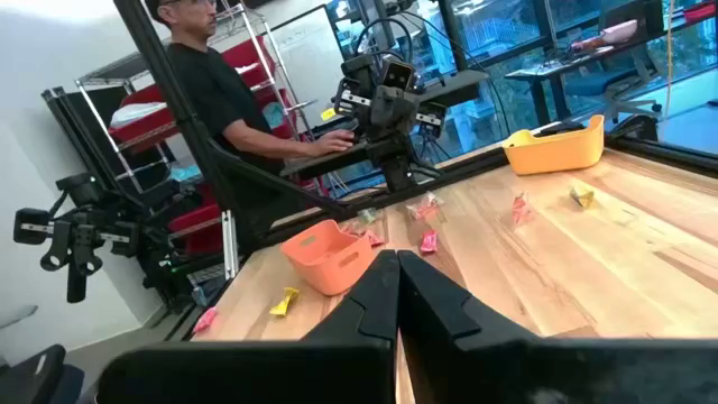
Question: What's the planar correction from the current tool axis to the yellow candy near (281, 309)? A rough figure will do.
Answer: 13cm left, then 26cm down.

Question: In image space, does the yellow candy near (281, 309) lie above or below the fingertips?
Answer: Below.

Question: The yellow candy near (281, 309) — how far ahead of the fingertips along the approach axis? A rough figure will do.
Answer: 33cm.

